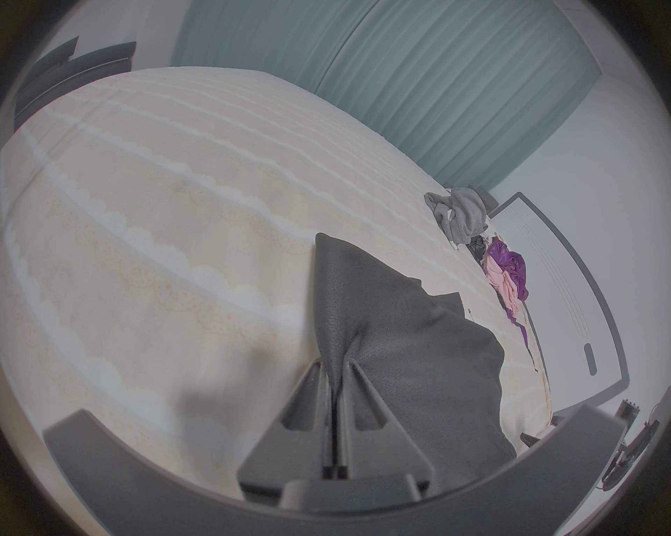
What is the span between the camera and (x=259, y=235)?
0.133 meters

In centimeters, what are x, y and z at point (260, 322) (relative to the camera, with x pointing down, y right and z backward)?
(3.2, -4.4, -10.1)

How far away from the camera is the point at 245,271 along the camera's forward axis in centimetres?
11.2

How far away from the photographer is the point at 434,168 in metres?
1.310

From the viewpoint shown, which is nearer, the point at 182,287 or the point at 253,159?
the point at 182,287

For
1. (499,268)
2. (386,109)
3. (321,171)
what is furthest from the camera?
(386,109)

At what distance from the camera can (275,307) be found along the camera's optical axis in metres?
0.111

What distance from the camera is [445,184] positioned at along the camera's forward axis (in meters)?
1.408

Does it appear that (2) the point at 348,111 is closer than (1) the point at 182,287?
No

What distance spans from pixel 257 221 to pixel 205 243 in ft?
0.150

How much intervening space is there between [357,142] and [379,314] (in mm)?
524

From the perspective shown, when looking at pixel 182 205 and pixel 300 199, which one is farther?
pixel 300 199

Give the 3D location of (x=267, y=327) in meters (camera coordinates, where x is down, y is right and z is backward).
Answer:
(0.035, -0.040, -0.101)

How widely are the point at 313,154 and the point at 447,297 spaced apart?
302 mm

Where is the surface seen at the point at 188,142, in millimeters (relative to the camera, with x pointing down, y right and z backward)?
(-139, -161, -141)

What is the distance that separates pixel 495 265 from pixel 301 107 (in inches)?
30.92

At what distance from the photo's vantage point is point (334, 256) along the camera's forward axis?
144 millimetres

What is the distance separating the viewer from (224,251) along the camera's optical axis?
11.1cm

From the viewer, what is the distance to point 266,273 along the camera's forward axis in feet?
0.393

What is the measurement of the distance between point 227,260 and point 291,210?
3.20 inches

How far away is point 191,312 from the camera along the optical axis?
81 mm

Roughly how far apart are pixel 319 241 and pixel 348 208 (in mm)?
93

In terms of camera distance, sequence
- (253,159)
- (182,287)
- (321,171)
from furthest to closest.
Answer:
(321,171)
(253,159)
(182,287)
